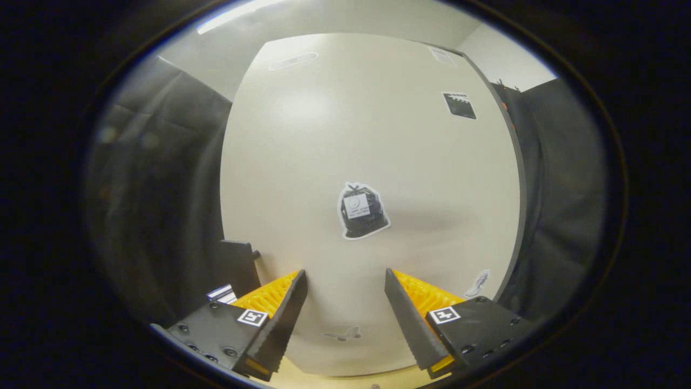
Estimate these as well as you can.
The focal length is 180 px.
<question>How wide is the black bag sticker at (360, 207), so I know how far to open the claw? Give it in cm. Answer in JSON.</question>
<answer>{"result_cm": 3.7}</answer>
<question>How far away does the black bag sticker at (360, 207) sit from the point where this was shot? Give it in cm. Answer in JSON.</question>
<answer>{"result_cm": 14.5}</answer>
